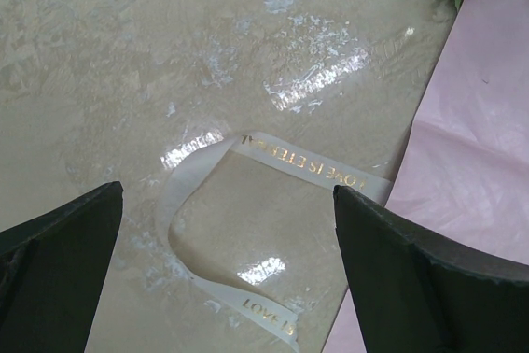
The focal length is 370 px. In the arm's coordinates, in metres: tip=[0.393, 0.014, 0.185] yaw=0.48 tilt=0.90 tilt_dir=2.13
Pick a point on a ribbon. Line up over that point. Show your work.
Ribbon: at (306, 165)
Going straight down, the gripper lands at: (251, 170)
Error right in the picture ≈ 0.047 m
Error up in the picture ≈ 0.004 m
Picture right, in the arm's axes = (cos(yaw), sin(yaw)) = (cos(0.48), sin(0.48)) = (0.887, 0.462)
Picture up, in the arm's axes = (-sin(yaw), cos(yaw)) = (-0.462, 0.887)
Move = error right × picture right + error up × picture up = 0.047 × (0.887, 0.462) + 0.004 × (-0.462, 0.887) = (0.040, 0.025) m
New position = tip + move = (0.393, 0.014) + (0.040, 0.025) = (0.433, 0.039) m
Length of the move = √(0.040² + 0.025²) = 0.047 m
Already lined up (within 0.02 m)? 0.047 ≥ 0.02, so no
